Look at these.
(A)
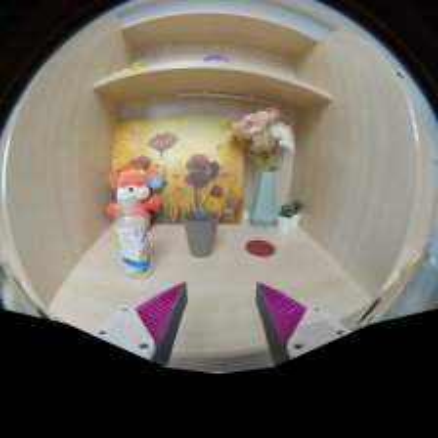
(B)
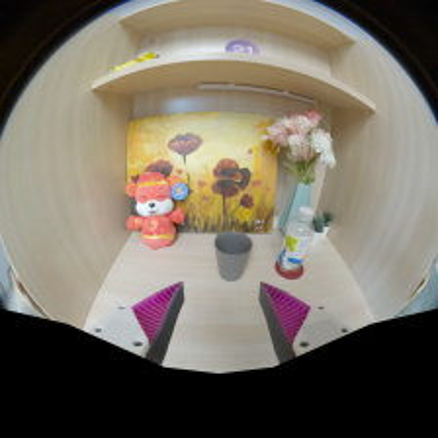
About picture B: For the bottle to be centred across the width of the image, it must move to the left.
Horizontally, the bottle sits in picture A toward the left.
